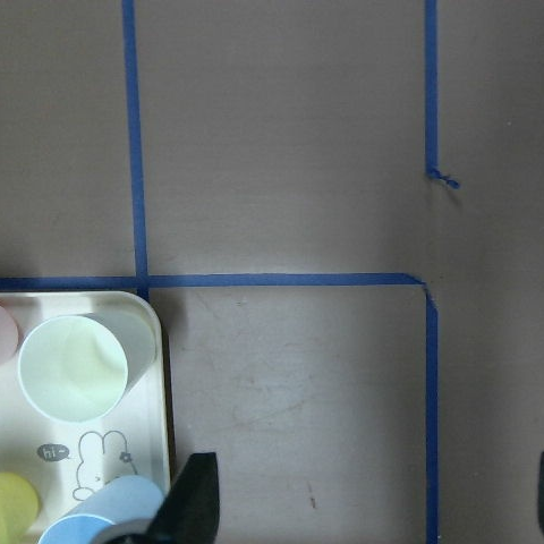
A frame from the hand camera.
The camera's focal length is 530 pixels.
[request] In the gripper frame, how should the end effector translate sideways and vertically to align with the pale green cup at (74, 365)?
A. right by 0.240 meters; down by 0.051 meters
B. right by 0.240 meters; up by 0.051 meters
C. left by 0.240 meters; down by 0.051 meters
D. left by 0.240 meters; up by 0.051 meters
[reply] C
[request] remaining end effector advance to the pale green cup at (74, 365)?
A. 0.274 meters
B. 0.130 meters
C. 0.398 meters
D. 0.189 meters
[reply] A
